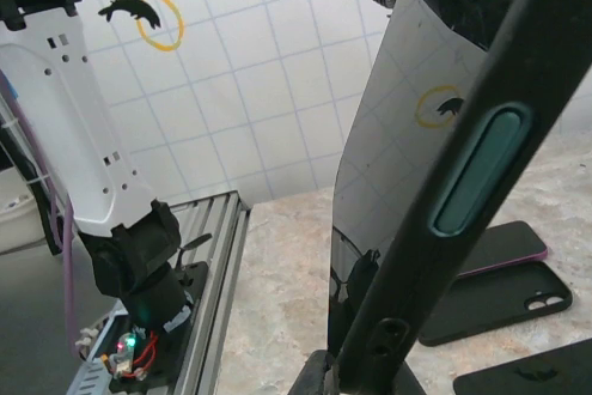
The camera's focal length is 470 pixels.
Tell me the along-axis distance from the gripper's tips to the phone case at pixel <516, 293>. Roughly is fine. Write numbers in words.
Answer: thirty centimetres
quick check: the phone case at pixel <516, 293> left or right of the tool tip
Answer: right
